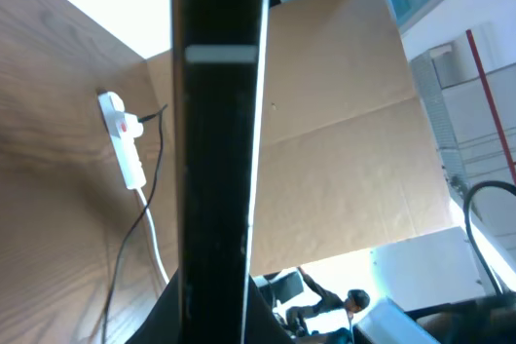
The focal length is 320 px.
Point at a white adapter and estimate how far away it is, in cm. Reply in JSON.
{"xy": [126, 129], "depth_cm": 63.0}
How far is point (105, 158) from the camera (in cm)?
61.0
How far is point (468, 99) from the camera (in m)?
2.53
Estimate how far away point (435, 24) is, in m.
2.33
